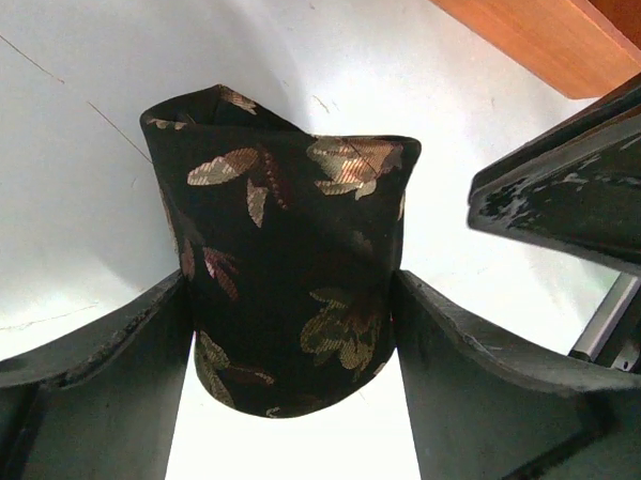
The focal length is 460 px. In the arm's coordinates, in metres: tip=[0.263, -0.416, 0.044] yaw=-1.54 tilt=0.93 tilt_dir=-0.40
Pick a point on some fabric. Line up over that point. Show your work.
Fabric: pixel (283, 197)
Going straight down, the gripper lands at: (293, 279)
Error right in the image: about -0.022 m
Error up in the image: about 0.027 m
Image right, in the arm's axes = (cos(yaw), sin(yaw)) = (cos(-1.54), sin(-1.54)) = (0.031, -1.000)
Image up, in the arm's axes = (-sin(yaw), cos(yaw)) = (1.000, 0.031)
Move = error right * image right + error up * image up = -0.022 * (0.031, -1.000) + 0.027 * (1.000, 0.031) = (0.026, 0.023) m
Goal = tip + move = (0.263, -0.416) + (0.026, 0.023) = (0.289, -0.393) m
Length of the move = sqrt(0.026^2 + 0.023^2) = 0.035 m
Lined up before the move (within 0.02 m)? 0.035 >= 0.02, so no
